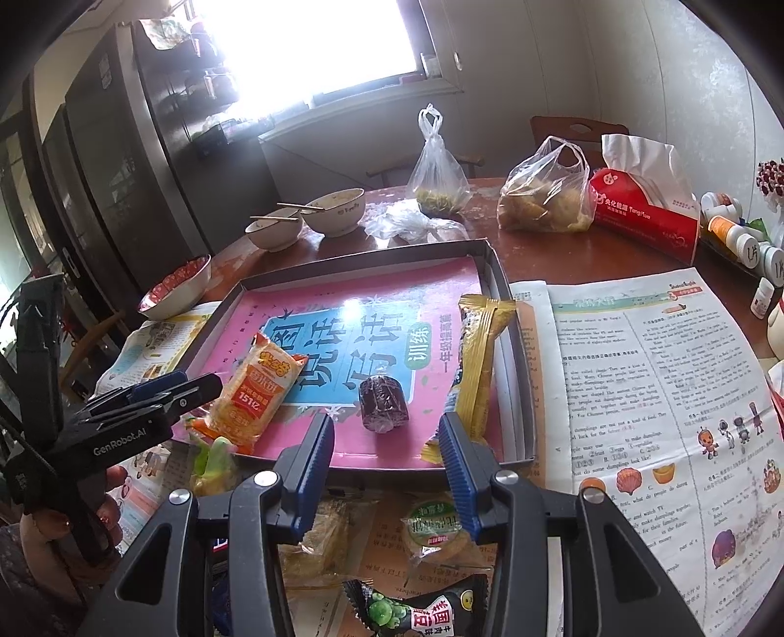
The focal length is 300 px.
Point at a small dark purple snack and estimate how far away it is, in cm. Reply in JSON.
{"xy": [382, 401], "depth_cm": 17.2}
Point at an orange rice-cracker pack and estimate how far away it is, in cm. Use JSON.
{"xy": [249, 401], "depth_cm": 19.7}
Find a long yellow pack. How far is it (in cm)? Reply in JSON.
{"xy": [485, 317], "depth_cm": 18.1}
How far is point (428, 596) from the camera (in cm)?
10.5
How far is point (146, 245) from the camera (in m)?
0.789
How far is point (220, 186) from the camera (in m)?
0.875
